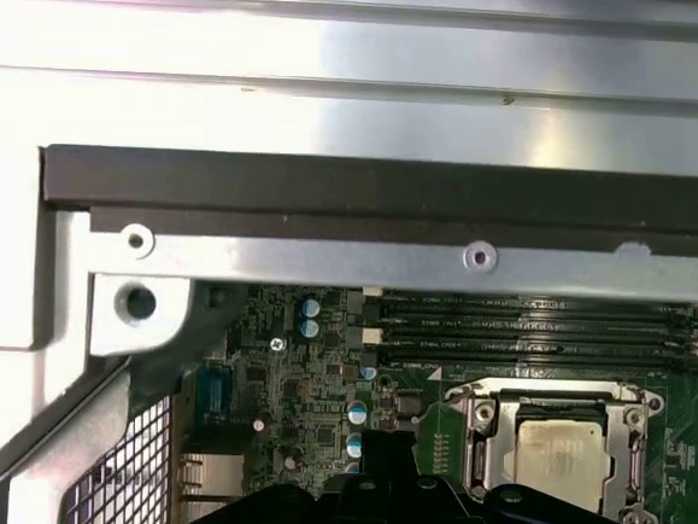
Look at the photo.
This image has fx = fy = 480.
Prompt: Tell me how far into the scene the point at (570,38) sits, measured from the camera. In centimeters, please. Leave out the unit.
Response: 24.5

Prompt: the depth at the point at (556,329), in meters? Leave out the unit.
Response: 0.217

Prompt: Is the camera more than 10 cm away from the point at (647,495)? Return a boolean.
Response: True

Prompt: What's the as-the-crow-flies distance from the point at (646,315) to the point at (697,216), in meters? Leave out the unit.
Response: 0.173

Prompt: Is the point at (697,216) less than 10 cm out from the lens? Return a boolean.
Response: True

